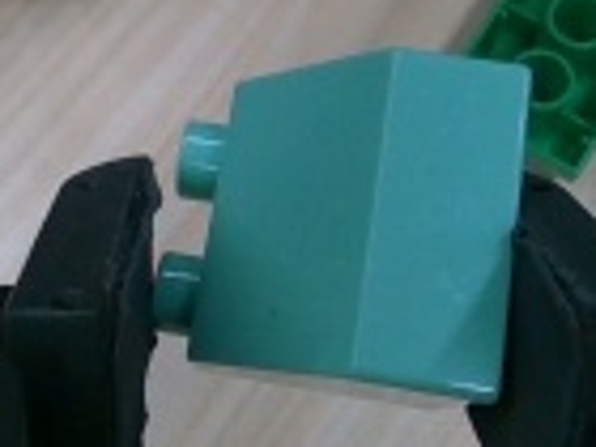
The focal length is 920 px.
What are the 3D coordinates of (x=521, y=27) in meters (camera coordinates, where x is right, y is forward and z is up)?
(0.047, 0.200, 0.042)

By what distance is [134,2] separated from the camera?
0.22 meters

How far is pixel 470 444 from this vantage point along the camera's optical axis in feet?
0.62

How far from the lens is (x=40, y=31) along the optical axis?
219 millimetres

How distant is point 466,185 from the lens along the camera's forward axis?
0.262ft

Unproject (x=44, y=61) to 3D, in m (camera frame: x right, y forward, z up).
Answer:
(-0.061, 0.216, 0.039)

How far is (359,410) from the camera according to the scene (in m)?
0.19

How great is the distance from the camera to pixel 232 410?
191 millimetres

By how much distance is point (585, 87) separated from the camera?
199mm

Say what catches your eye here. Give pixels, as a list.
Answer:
- teal block (359, 219)

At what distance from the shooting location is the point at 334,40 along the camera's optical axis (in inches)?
8.53
